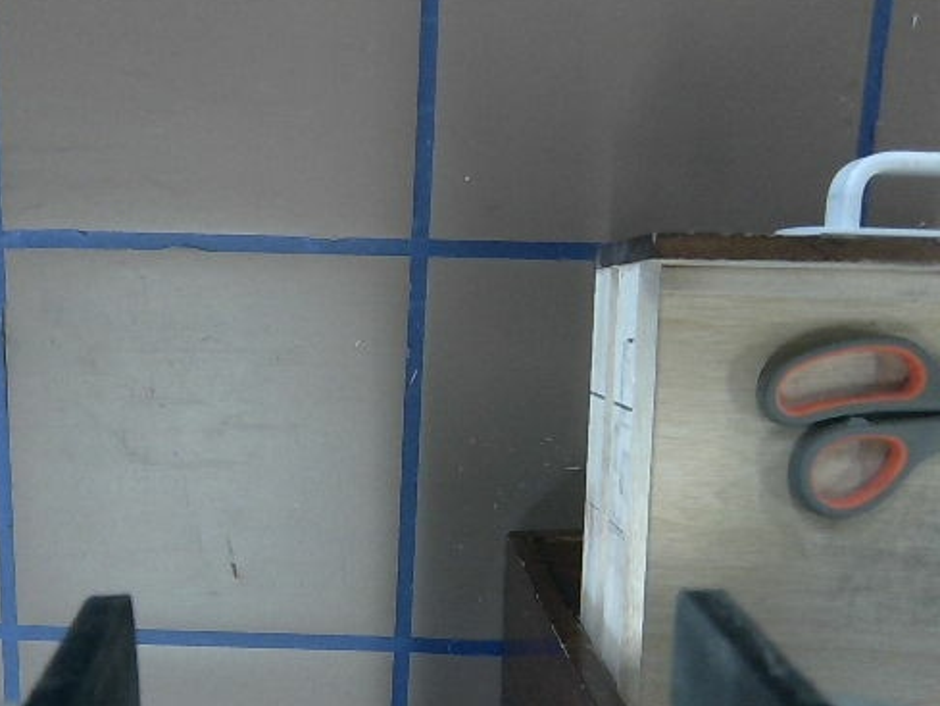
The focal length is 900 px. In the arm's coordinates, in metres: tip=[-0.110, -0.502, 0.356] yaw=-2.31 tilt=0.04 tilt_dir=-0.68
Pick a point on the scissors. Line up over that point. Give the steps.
Scissors: pixel (865, 395)
Spot straight below the gripper: (376, 349)
Offset right in the image ≈ 0.209 m
Offset up in the image ≈ -0.007 m
Image right, in the arm's axes = (cos(yaw), sin(yaw)) = (cos(-2.31), sin(-2.31)) = (-0.674, -0.739)
Image up, in the arm's axes = (-sin(yaw), cos(yaw)) = (0.739, -0.674)
Move = offset right * image right + offset up * image up = 0.209 * (-0.674, -0.739) + (-0.007) * (0.739, -0.674) = (-0.146, -0.150) m
New position = tip + move = (-0.110, -0.502) + (-0.146, -0.150) = (-0.256, -0.652) m
Length of the move = sqrt((-0.146)^2 + (-0.150)^2) = 0.209 m
Lined up already (within 0.02 m)? 0.209 >= 0.02, so no
